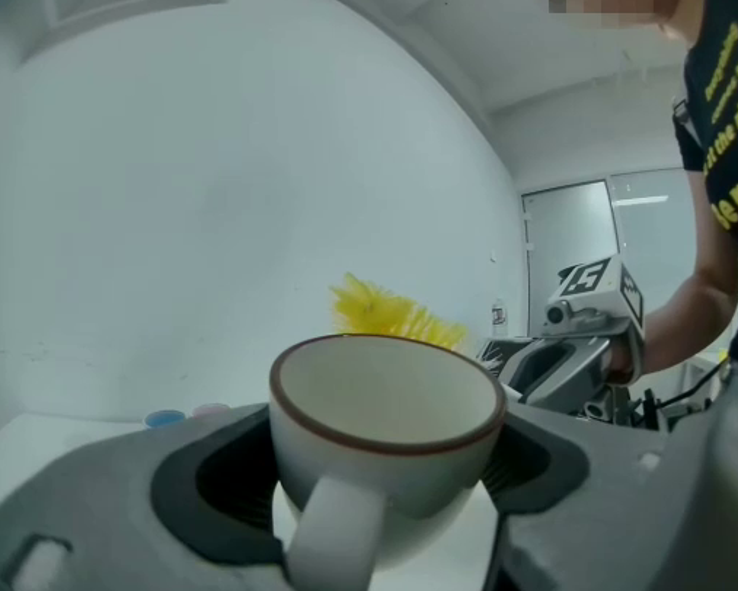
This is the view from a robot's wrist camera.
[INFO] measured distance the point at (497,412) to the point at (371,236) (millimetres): 696
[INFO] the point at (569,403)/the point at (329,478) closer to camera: point at (329,478)
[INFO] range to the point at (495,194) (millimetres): 1540
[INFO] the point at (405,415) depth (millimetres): 79
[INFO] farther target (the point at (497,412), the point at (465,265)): point at (465,265)
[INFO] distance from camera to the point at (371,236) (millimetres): 723
